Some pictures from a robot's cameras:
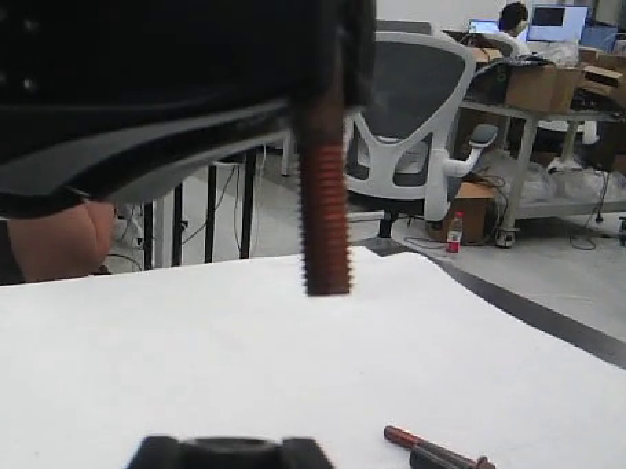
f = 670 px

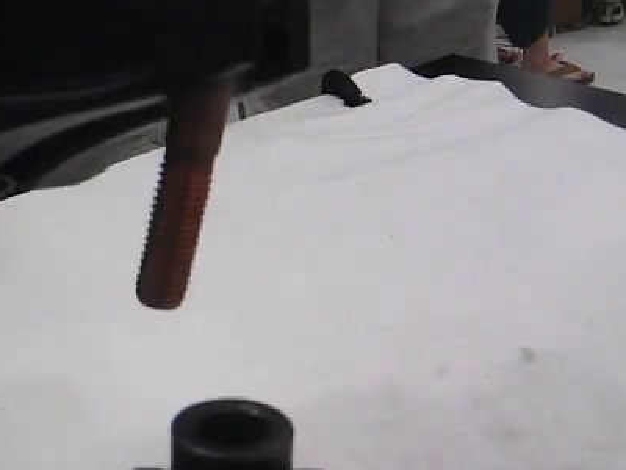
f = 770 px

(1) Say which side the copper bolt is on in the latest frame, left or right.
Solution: Left
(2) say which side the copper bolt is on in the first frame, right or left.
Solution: Right
